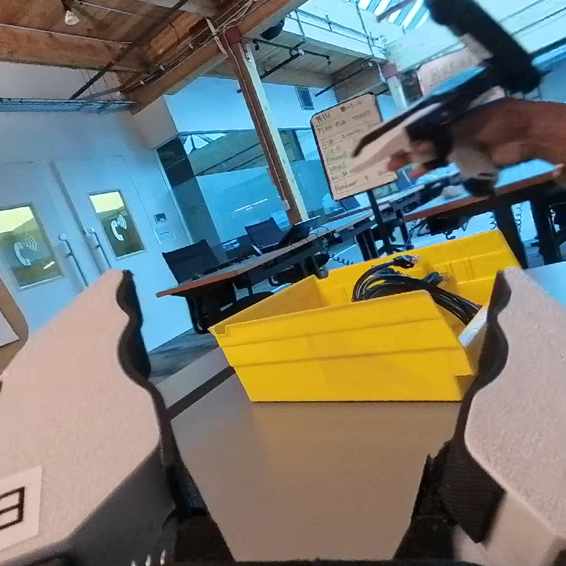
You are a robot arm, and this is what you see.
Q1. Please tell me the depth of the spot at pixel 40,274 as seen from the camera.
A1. Approx. 4.77 metres.

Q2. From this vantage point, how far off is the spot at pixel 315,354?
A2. Approx. 0.43 metres.

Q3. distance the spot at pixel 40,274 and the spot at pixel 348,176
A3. Approx. 4.16 metres.

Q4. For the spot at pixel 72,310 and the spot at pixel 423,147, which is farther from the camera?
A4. The spot at pixel 423,147.

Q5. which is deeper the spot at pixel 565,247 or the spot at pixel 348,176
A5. The spot at pixel 565,247.

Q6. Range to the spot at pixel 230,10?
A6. Approx. 4.73 metres.

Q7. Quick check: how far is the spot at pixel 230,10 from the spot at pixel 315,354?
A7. Approx. 5.20 metres.

